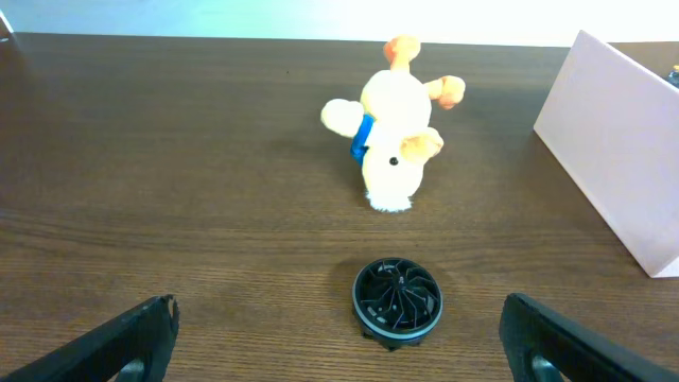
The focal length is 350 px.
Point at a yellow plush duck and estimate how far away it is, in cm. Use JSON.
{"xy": [393, 134], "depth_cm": 27.0}
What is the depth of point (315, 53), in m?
0.508
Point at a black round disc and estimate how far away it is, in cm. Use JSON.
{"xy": [396, 300], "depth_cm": 19.5}
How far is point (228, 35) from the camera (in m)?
0.556
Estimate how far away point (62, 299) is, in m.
0.219
